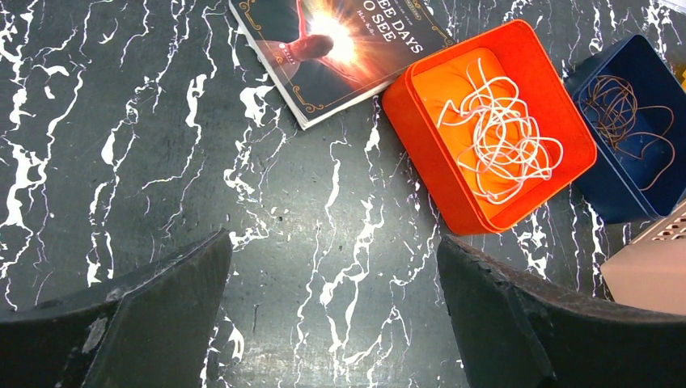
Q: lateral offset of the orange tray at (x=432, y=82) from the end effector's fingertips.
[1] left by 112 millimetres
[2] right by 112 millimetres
2
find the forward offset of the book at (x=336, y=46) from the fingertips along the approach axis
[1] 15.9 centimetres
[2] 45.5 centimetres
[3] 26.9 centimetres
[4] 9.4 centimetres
3
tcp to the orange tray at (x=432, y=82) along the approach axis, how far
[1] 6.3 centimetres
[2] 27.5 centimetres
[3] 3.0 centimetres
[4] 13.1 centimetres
2
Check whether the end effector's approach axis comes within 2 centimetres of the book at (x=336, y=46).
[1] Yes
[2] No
2
